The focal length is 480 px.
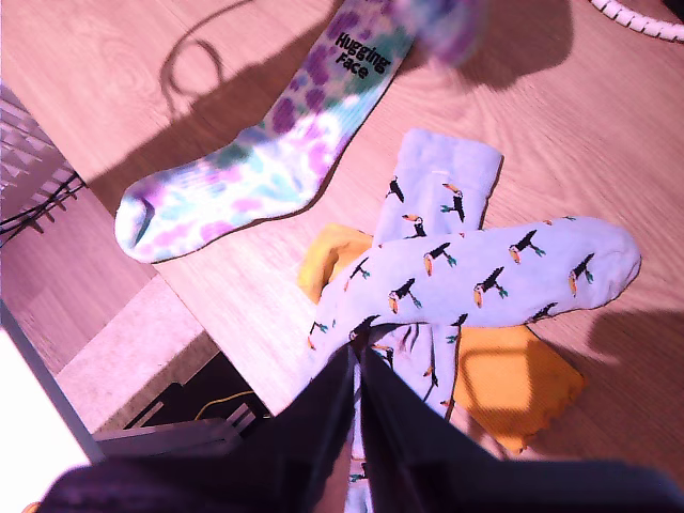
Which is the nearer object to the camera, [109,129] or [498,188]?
[498,188]

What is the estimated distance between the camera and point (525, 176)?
14.81 inches

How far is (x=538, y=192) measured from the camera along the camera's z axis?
372mm

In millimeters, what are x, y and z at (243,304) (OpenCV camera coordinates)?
(-88, 37, 401)

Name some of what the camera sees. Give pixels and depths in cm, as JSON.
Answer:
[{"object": "table", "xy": [241, 289], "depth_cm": 40.4}]

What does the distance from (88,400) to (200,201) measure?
106.8 cm

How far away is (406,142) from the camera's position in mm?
388

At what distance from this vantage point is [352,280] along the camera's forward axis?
34.5cm

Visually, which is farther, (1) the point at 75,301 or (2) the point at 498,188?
(1) the point at 75,301

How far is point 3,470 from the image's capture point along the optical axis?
34.3cm

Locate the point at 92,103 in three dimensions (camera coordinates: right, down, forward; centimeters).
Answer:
(-24.3, -14.8, 46.0)

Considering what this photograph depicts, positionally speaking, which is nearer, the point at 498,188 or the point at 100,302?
the point at 498,188

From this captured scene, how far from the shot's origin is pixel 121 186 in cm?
43.8

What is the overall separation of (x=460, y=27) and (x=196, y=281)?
1.009 feet

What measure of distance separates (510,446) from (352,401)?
0.268 m

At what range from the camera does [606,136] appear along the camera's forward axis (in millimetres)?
370

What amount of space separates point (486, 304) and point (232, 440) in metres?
0.740

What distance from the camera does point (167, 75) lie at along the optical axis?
450mm
